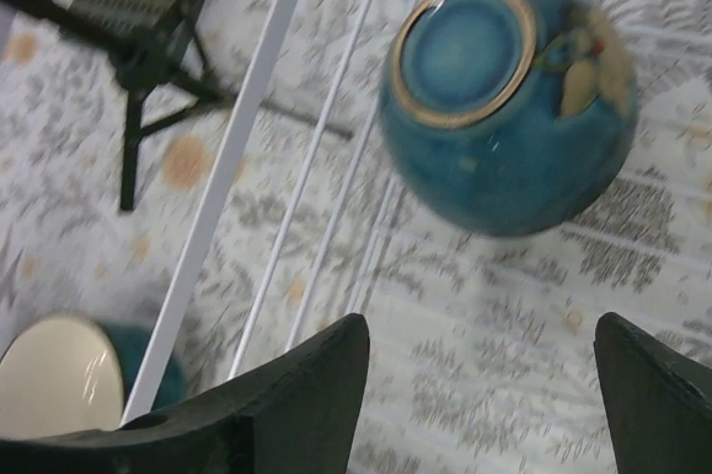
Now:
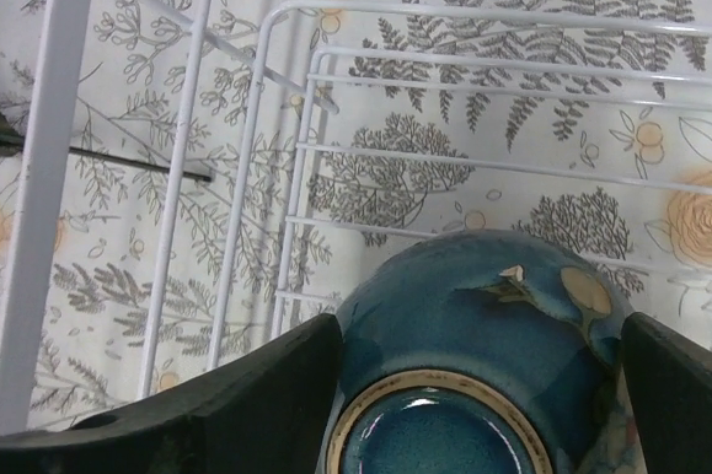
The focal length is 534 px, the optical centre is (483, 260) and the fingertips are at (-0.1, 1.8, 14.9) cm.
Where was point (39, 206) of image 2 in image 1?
[238, 134]
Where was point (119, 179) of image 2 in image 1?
[287, 133]
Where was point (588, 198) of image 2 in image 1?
[642, 173]
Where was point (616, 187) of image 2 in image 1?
[667, 166]
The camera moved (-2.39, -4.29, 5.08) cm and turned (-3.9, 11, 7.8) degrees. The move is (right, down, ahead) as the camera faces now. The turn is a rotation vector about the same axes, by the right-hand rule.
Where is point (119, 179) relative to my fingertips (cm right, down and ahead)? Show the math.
Same point in image 1: (287, 133)
Lens distortion: small
Without the rotation = (287, 133) rotated by (3.9, -11, -7.8) degrees = (135, 118)
Parallax in y = 118 - 179 = -61 px
Pixels from centre = 118 - 260 = -142 px
Depth = (focal length * move down - pixels from centre * move ahead) / parallax = (534 * (-4.29) - (-142) * 5.08) / (-61) = (-2290.86 - (-721.36)) / (-61) = -1569.5 / (-61) = 25.7 cm
Right of the camera: about -17.7 cm
Down from the camera: about -3.9 cm
From the fingertips = (right, down, depth) - fingertips = (-17.7, -3.9, 25.7) - (-0.1, 1.8, 14.9) = (-17.6, -5.7, 10.8) cm
Is that point where the fingertips would close? no
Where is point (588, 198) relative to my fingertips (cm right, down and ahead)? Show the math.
Same point in image 1: (642, 173)
Lens distortion: small
Without the rotation = (642, 173) rotated by (3.9, -11, -7.8) degrees = (522, 125)
Parallax in y = 125 - 198 = -73 px
Pixels from centre = 125 - 260 = -135 px
Depth = (focal length * move down - pixels from centre * move ahead) / parallax = (534 * (-4.29) - (-135) * 5.08) / (-73) = (-2290.86 - (-685.8)) / (-73) = -1605.06 / (-73) = 22.0 cm
Right of the camera = (x - centre x) * depth / focal length = (588 - 483) * 22.0 / 534 = 4.3 cm
Down from the camera = (y - centre y) * depth / focal length = (198 - 260) * 22.0 / 534 = -2.6 cm
From the fingertips = (right, down, depth) - fingertips = (4.3, -2.6, 22.0) - (-0.1, 1.8, 14.9) = (4.4, -4.4, 7.1) cm
Is that point where the fingertips would close? no
